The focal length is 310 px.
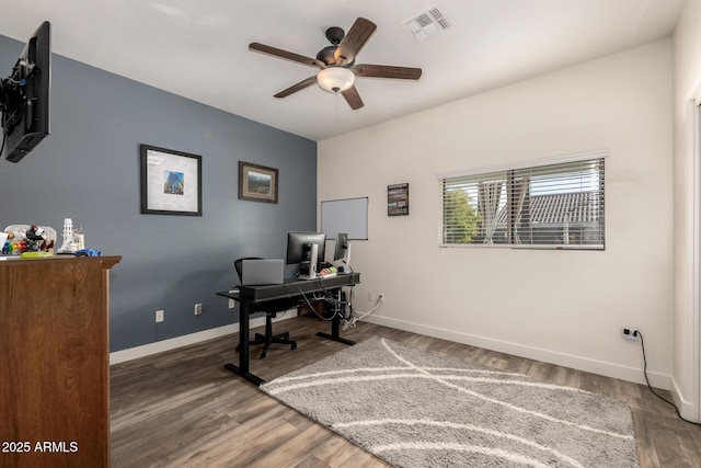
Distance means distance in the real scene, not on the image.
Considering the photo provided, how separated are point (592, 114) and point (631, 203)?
85 centimetres

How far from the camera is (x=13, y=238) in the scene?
1.49 meters

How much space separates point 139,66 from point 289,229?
99.9 inches

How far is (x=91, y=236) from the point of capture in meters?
2.79

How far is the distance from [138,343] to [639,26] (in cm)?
507

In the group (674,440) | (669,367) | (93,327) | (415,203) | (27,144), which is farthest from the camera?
(415,203)

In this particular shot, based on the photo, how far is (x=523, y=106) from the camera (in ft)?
10.2

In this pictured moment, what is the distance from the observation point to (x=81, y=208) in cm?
274

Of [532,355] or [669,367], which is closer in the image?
[669,367]

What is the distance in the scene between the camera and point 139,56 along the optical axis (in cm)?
267

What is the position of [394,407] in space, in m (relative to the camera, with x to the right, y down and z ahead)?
(0.31, 1.23, 2.17)

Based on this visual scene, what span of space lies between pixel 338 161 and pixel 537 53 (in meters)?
2.83

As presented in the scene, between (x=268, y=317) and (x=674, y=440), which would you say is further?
(x=268, y=317)

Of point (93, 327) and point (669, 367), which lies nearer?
point (93, 327)

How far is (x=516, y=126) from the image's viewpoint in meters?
3.16

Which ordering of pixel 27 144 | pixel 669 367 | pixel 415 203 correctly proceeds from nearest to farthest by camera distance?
pixel 27 144 → pixel 669 367 → pixel 415 203

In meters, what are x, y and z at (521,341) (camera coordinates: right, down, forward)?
(1.74, 1.09, 3.12)

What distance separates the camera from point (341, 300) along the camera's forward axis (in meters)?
3.90

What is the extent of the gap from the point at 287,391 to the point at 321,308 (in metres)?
2.08

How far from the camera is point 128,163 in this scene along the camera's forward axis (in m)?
3.03

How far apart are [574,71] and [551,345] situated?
2.58 metres

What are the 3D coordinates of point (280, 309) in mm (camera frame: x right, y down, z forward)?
(-711, 773, 3137)

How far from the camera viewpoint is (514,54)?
263 centimetres
